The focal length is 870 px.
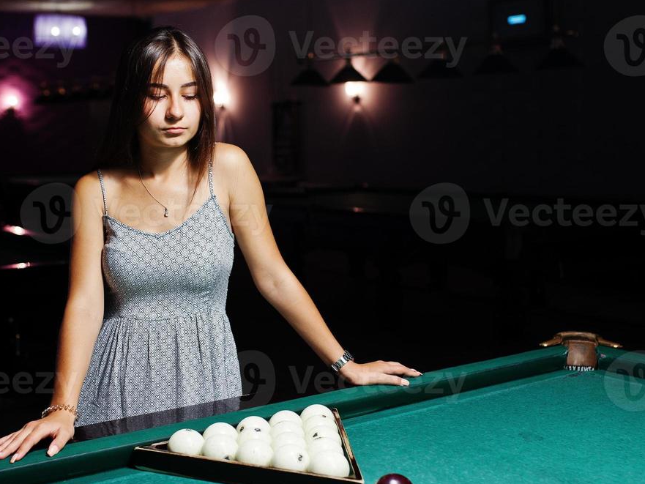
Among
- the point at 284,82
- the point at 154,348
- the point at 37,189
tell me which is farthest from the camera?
the point at 284,82

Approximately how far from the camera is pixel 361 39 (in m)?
10.3

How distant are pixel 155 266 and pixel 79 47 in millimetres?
12316

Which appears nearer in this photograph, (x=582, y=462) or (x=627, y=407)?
(x=582, y=462)

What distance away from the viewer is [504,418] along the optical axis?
5.61ft

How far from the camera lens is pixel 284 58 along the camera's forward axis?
11.5m

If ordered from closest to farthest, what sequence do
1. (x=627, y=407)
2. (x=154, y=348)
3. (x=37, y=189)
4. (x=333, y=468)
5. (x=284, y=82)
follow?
(x=333, y=468) → (x=627, y=407) → (x=154, y=348) → (x=37, y=189) → (x=284, y=82)

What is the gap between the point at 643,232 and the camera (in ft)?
19.3

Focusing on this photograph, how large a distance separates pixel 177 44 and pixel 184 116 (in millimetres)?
159

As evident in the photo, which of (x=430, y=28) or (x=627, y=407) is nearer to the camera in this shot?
(x=627, y=407)

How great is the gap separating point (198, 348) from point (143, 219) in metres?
0.35

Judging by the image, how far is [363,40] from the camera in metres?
10.3

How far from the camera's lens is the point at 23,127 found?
13.2m

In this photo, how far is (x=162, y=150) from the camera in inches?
82.6

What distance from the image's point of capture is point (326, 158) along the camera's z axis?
36.1 ft

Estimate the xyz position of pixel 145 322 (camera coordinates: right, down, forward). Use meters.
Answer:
(-0.43, 0.20, 2.12)

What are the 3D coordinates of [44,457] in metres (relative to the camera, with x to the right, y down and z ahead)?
(-0.44, 0.34, 1.37)

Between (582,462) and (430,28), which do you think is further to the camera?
(430,28)

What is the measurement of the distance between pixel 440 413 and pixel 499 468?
1.01ft

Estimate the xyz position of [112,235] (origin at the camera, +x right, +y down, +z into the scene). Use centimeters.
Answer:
(-50, -2, 204)

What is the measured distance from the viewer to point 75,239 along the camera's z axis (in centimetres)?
199

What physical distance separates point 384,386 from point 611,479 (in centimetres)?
51

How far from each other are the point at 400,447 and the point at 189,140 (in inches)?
36.9
